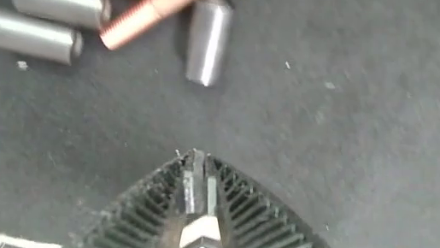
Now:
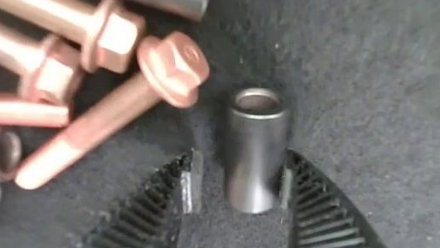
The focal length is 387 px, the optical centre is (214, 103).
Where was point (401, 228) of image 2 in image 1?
[383, 83]
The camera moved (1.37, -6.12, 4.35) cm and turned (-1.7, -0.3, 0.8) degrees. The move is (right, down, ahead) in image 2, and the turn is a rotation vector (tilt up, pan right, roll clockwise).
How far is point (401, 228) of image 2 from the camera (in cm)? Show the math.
Same point in image 1: (383, 83)
Lens distortion: small
Corrected for the turn = (383, 83) rotated by (1.7, 0.3, -0.8) degrees = (385, 69)
Shift in y = 69 - 228 = -159 px
Pixels from centre = 69 - 103 = -34 px
Depth = (focal length * move down - pixels from centre * move ahead) / shift = (387 * (-6.12) - (-34) * 4.35) / (-159) = (-2368.44 - (-147.9)) / (-159) = -2220.54 / (-159) = 14.0 cm
